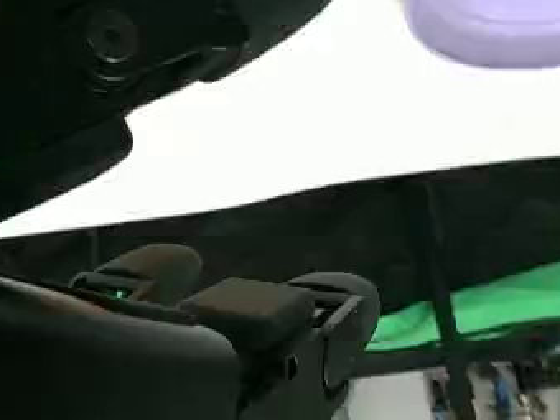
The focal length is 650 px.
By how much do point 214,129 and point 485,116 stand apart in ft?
0.640

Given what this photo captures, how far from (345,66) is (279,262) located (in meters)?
0.500

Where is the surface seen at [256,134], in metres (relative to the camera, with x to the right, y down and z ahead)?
(-0.016, -0.051, 0.432)

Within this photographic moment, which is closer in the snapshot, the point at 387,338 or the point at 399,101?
the point at 399,101

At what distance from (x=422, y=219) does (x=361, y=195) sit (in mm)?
86

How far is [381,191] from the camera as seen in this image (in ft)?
2.902

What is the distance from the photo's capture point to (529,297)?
2.851ft

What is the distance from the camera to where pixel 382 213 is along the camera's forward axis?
0.874 metres

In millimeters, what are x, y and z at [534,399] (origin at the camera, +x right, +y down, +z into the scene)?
(1869, 1397, 4860)

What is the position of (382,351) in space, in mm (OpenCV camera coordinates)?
(167, 232, 1072)

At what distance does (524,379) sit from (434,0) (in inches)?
203.10

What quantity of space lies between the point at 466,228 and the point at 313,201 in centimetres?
20.5

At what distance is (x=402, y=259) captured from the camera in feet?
2.796

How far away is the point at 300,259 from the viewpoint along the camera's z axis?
83.9 cm

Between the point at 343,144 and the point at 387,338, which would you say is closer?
the point at 343,144

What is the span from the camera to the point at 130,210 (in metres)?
0.545

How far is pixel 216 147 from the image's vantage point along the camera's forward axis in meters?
0.443

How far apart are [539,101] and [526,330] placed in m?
0.818

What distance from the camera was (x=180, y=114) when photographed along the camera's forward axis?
1.262ft

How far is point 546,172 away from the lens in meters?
0.866
